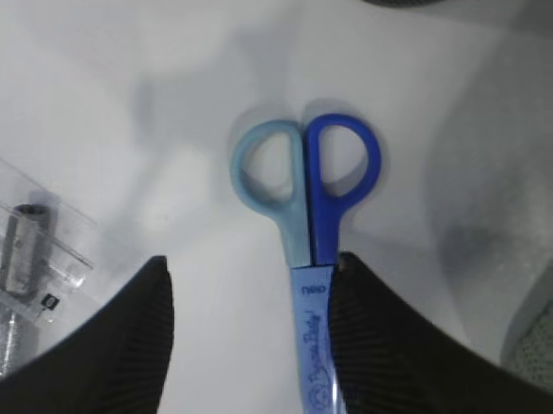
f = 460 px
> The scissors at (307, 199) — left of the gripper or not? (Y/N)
N.
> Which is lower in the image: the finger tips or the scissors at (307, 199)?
The finger tips.
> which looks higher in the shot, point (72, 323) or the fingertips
The fingertips.
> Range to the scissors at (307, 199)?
~6.6 inches.
